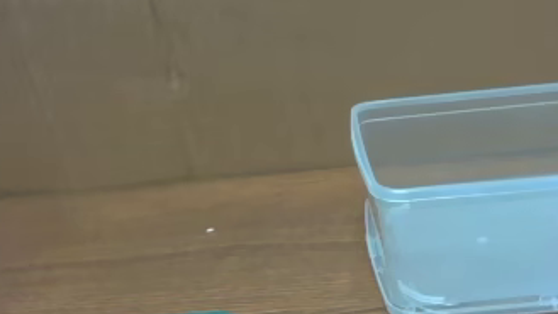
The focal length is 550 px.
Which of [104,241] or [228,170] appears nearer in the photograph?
[104,241]

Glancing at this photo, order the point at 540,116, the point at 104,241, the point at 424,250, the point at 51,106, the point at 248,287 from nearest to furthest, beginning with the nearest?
the point at 424,250
the point at 248,287
the point at 540,116
the point at 104,241
the point at 51,106

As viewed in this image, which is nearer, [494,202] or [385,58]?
[494,202]

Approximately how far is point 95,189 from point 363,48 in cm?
35.6

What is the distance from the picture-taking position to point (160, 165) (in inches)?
25.81

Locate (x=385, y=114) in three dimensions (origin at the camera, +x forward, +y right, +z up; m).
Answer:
(0.482, 0.095, 0.037)

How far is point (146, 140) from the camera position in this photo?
644mm

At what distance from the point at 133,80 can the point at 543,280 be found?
457 mm

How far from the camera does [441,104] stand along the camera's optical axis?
0.477 meters

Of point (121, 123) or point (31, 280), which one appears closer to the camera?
point (31, 280)

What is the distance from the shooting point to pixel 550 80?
0.583 meters

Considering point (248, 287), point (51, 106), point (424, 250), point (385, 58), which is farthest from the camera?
point (51, 106)

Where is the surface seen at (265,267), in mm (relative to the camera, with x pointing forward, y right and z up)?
(467, -11, -94)

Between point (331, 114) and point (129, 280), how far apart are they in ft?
0.916

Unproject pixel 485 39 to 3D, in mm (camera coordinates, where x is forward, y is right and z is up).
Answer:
(571, 218, 123)

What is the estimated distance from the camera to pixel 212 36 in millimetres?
592

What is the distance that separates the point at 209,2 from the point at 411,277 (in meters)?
0.357

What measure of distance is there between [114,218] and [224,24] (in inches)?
9.22

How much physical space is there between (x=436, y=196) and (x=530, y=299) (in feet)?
0.387

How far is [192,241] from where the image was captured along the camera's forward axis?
20.68 inches

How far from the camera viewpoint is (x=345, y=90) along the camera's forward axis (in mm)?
604

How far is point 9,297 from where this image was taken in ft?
1.568

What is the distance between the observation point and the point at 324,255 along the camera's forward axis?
471 millimetres
